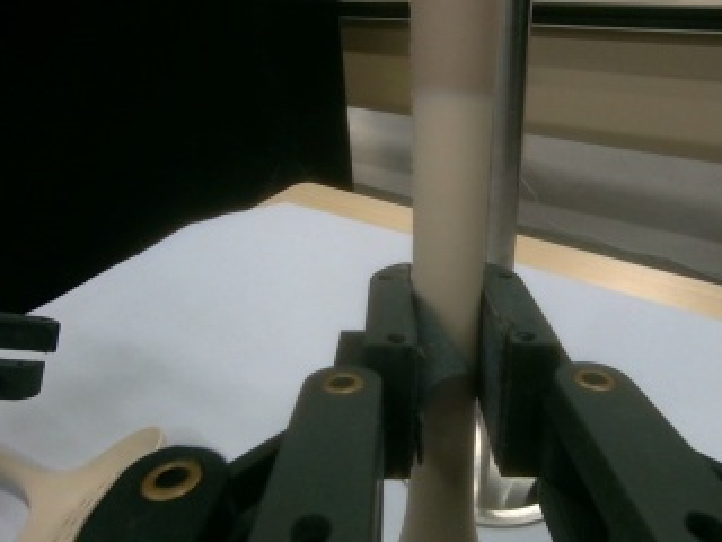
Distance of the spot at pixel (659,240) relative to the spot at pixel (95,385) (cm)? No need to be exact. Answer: 171 cm
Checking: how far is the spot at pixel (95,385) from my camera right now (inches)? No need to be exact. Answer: 17 in
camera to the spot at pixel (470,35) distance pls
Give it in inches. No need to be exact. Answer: 3 in
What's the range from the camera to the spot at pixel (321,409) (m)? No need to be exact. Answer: 0.06 m
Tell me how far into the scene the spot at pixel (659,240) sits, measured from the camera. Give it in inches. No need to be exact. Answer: 62 in
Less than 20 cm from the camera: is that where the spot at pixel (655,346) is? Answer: no
